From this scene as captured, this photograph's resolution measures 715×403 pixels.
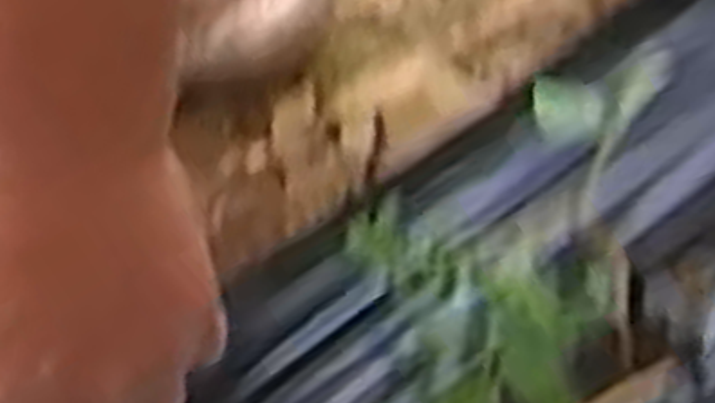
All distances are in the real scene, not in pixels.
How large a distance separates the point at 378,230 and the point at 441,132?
108mm

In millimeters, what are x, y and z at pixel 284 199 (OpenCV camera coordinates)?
(-28, -1, 546)

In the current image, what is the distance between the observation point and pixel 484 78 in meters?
0.569

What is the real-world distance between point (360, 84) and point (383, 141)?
0.102 feet

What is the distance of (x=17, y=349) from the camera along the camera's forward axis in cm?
39.7

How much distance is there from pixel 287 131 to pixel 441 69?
6.7cm

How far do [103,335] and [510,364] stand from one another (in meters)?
0.136

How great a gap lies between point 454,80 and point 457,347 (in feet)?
0.474

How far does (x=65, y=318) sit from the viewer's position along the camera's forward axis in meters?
0.394

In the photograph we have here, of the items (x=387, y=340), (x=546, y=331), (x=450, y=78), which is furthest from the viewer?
(x=450, y=78)

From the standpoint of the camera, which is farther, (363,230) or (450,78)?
(450,78)

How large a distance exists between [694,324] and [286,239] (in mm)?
151

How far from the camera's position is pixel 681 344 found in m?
0.491

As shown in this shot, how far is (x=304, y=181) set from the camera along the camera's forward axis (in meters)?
0.550

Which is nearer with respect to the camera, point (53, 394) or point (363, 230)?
point (53, 394)

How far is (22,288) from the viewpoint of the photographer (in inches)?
15.29

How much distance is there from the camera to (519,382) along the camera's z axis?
461 mm

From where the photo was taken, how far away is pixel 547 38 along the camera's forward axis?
22.80 inches

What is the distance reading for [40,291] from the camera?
389 millimetres

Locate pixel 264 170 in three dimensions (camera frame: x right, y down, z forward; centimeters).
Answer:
(-3.6, -1.2, 55.4)

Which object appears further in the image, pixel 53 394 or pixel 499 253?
pixel 499 253

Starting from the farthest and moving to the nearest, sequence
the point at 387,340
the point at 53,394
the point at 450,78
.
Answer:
the point at 450,78
the point at 387,340
the point at 53,394

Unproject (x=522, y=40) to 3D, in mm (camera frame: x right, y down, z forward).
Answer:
(64, -63, 568)
